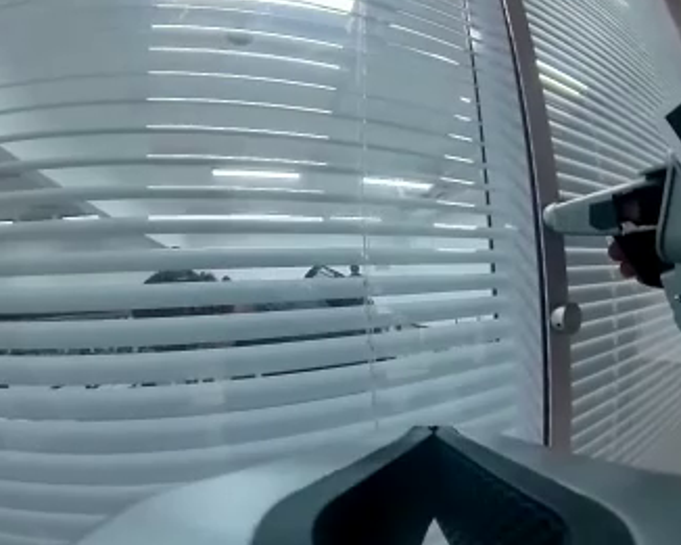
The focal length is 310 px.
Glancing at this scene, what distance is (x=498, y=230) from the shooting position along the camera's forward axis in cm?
25.1

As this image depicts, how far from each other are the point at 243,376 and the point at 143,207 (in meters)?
0.122

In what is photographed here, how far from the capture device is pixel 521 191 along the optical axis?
25.6cm

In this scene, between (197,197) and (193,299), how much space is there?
0.209ft

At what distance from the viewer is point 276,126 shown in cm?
21.7

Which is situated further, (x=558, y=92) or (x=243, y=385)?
(x=558, y=92)

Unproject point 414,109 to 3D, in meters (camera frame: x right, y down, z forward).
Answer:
(0.056, -0.137, 0.243)

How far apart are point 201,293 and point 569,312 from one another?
293mm

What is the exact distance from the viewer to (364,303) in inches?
8.78

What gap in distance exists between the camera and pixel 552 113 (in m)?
0.276

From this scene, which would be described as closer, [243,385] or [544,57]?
[243,385]

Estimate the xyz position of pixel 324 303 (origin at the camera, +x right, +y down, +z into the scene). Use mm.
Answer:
(-11, 21, 216)

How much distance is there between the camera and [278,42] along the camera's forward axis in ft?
0.721

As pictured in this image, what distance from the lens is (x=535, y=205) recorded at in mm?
251

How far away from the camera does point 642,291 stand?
0.319 m

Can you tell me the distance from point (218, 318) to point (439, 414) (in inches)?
6.92

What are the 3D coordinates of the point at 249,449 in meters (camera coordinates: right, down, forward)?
(-0.064, 0.114, 0.195)

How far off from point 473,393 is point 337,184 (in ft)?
0.651

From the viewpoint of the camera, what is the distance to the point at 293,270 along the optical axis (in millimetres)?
213

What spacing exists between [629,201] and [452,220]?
0.135 meters

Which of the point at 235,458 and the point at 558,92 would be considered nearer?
the point at 235,458
